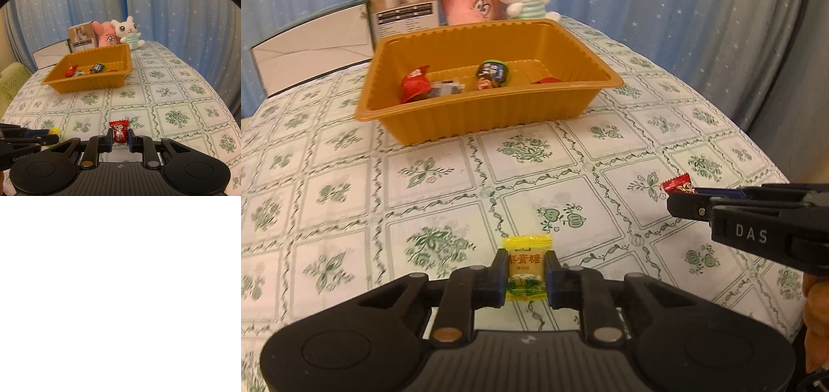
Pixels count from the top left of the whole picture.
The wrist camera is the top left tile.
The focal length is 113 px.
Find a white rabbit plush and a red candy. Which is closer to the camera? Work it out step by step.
White rabbit plush: at (128, 32), depth ~ 45.2 cm
Red candy: at (118, 131), depth ~ 13.7 cm
Comparison: 13.7 < 45.2
Closer: red candy
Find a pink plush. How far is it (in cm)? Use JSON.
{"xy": [107, 36], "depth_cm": 49.0}
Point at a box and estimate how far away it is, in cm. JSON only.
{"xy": [82, 37], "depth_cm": 47.9}
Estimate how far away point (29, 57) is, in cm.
96.5
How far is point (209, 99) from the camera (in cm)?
22.4
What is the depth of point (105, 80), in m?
0.27
